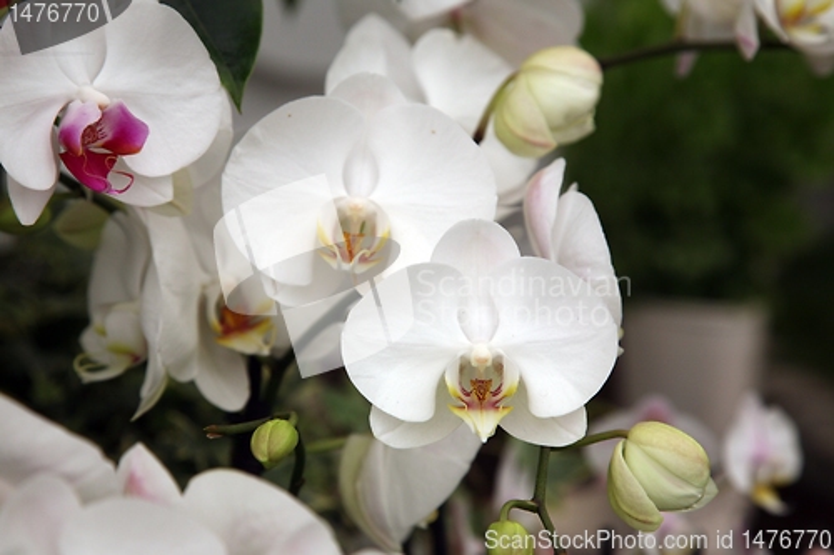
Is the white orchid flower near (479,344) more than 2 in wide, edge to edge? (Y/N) Y.
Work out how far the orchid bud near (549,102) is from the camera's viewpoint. 17.3 in.
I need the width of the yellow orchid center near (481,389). 0.9 in.
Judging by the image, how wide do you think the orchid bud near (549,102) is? 1.3 in.
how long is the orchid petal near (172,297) 2.3 in.
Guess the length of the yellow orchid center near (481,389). 1.2 in.
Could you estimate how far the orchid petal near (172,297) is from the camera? 16.2 in.
